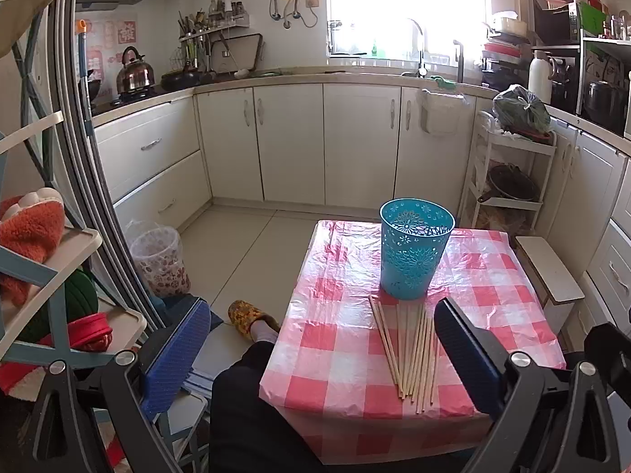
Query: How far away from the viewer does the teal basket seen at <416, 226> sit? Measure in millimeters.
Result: approx. 530 mm
